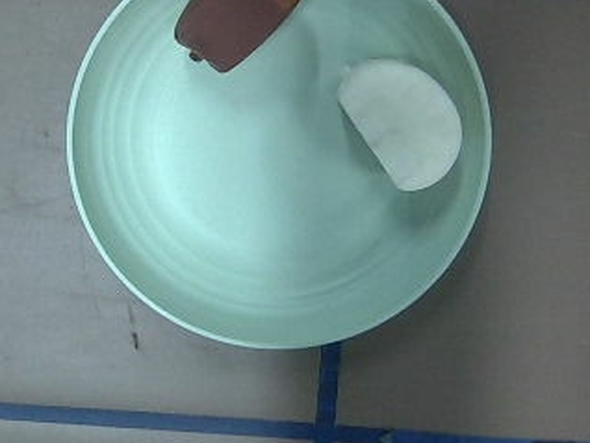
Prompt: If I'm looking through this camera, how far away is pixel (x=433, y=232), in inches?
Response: 17.0 inches

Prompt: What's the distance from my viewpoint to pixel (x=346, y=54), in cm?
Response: 41.9 centimeters

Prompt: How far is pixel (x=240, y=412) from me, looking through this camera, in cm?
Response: 46.8 centimeters

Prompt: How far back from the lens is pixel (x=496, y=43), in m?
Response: 0.427 meters

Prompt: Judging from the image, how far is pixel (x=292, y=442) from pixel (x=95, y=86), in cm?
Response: 21.8 centimeters

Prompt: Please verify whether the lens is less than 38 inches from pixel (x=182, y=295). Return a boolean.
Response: true

